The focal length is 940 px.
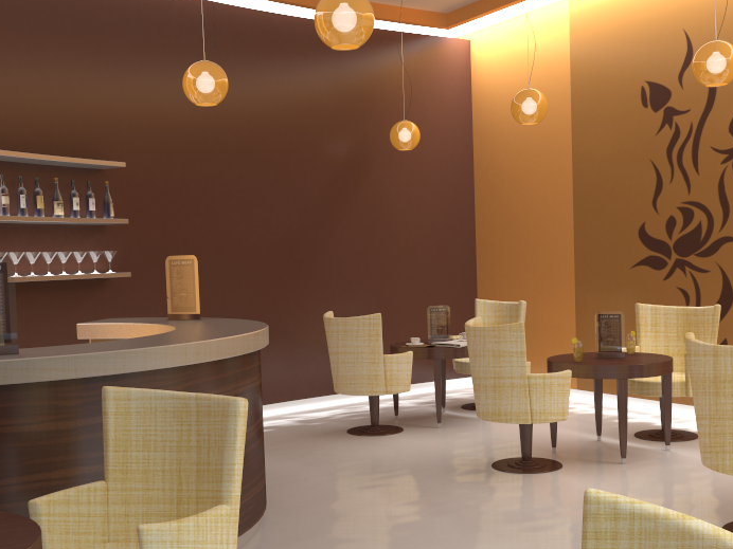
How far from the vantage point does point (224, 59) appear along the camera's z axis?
8.58 metres

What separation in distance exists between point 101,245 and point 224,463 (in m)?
4.89

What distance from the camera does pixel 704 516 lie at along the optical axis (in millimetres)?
5021

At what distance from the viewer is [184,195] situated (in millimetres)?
8242

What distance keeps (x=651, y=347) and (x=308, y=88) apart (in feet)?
13.4

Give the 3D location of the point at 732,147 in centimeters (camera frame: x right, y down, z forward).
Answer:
(293, -102, 759)

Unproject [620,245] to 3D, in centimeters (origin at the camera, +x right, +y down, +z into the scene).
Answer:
(232, -26, 863)

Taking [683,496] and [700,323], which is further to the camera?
[700,323]

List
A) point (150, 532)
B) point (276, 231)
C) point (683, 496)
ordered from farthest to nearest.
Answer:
point (276, 231) > point (683, 496) > point (150, 532)

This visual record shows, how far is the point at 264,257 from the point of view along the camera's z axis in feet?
29.1

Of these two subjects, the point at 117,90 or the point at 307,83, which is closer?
the point at 117,90

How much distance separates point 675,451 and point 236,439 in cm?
458

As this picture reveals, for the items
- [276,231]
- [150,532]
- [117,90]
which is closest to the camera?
[150,532]

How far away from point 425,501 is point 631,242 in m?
3.98

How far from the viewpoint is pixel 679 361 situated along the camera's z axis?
7463mm

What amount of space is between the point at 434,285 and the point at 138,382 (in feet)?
20.6

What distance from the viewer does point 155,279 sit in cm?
798

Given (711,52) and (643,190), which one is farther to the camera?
(643,190)

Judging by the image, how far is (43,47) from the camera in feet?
23.4

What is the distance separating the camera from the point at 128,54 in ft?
25.7

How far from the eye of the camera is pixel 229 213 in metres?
8.59

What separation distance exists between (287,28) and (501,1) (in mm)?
2094

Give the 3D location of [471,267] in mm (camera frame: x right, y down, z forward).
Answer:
(1163, -80, 10388)
